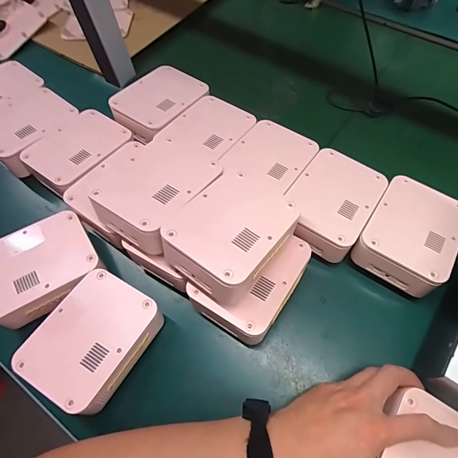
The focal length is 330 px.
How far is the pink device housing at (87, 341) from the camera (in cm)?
36.7
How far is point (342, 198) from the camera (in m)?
0.394
